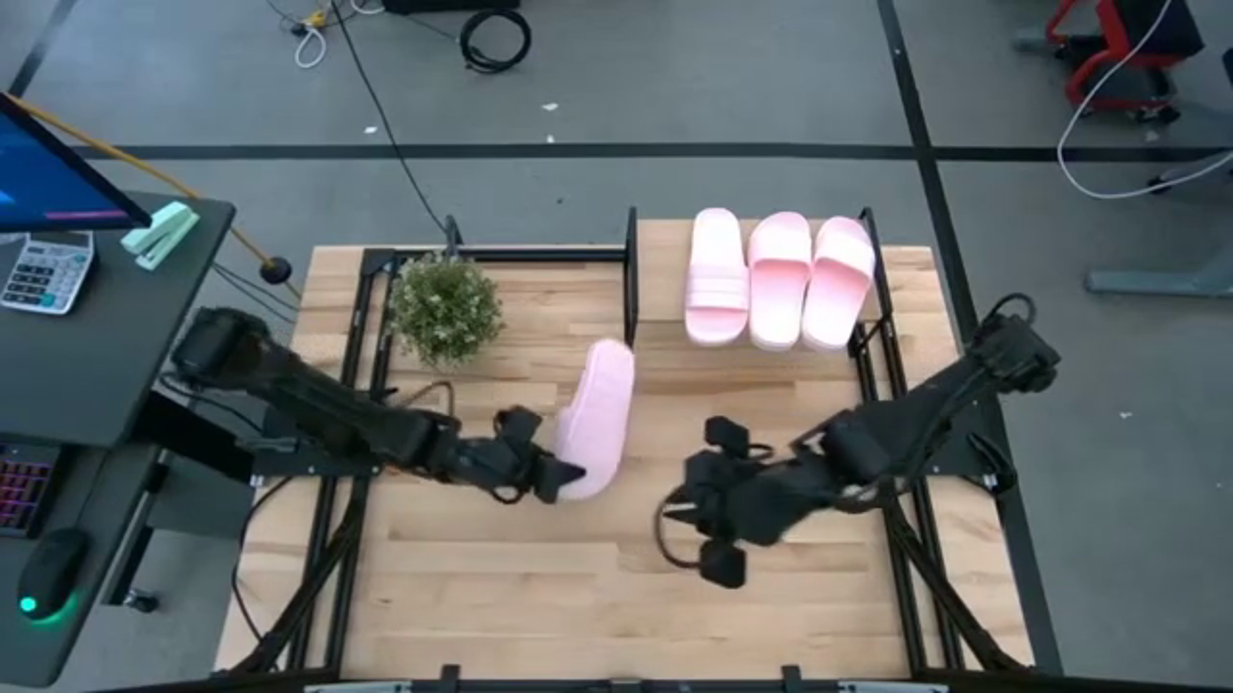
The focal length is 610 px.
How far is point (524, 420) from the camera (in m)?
0.823
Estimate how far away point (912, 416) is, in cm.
58.9
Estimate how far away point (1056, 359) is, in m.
0.657
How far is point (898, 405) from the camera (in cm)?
59.4
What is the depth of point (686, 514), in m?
0.705
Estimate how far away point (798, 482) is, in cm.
54.6
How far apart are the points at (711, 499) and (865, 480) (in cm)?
14.7
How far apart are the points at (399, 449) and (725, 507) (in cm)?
39.9
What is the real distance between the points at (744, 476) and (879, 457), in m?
0.141
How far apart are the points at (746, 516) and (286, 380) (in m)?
0.510
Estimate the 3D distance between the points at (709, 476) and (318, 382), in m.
0.450
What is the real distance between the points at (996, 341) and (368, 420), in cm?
69.4
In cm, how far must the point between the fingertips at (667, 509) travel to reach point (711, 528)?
8.3
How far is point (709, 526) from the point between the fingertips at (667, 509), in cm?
8.4
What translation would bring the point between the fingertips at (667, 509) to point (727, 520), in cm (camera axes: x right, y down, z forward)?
5.9, -0.7, -7.5
